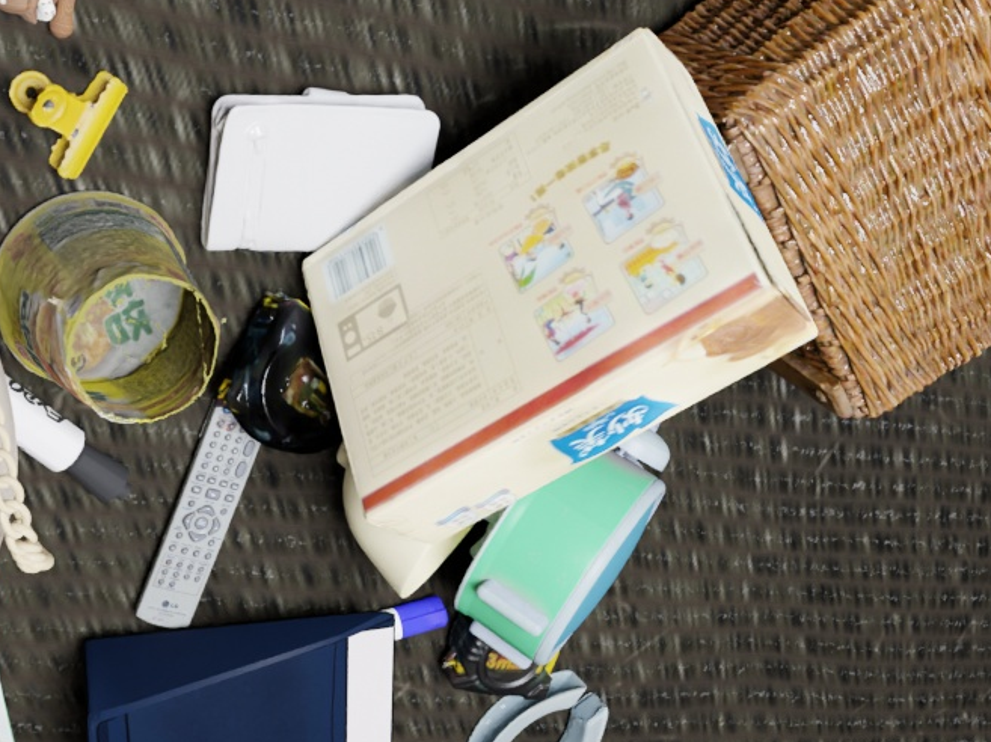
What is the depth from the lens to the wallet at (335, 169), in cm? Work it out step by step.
Opposite edges: (207, 163), (432, 163)
Real size across the view ~ 11.2 cm
Size in the image = 432 - 207 = 225 px
Focal length ~ 1380 px
Depth = focal length * real size / size in the image = 1380 * 11.2 / 225 = 68.7 cm
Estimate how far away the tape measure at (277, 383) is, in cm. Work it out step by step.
Opposite edges: (278, 293), (278, 450)
Real size across the view ~ 8.1 cm
Size in the image = 450 - 293 = 157 px
Depth = focal length * real size / size in the image = 1380 * 8.1 / 157 = 71.2 cm
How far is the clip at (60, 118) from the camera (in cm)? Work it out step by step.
Opposite edges: (8, 92), (127, 92)
Real size across the view ~ 5.5 cm
Size in the image = 127 - 8 = 119 px
Depth = focal length * real size / size in the image = 1380 * 5.5 / 119 = 63.8 cm
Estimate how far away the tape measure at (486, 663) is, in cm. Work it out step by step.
Opposite edges: (444, 642), (546, 690)
Real size across the view ~ 6.7 cm
Size in the image = sqrt((546 - 444)**2 + (690 - 642)**2) = 113 px
Depth = focal length * real size / size in the image = 1380 * 6.7 / 113 = 81.8 cm
